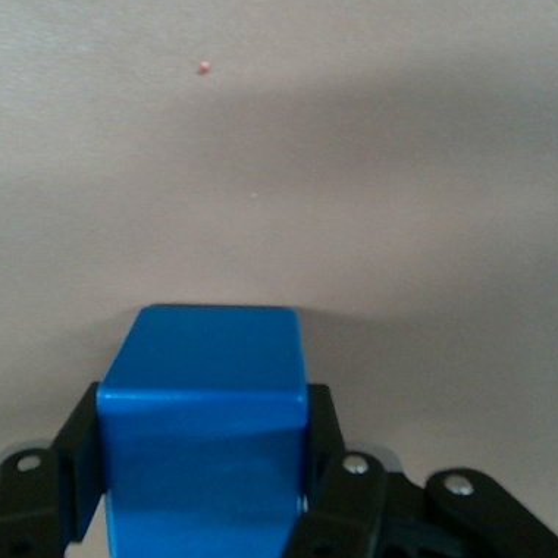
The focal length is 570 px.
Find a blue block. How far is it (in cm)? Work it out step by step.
Pixel: (203, 398)
Endpoints: (102, 432), (303, 432)
Size in pixels = 303 - 102 = 201 px
Real size ~ 4.7 cm
Distance from the camera = focal length * real size / size in pixels = 570 * 4.7 / 201 = 13.3 cm
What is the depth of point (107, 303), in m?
0.183
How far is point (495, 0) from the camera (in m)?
0.159
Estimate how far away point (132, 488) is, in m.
0.136
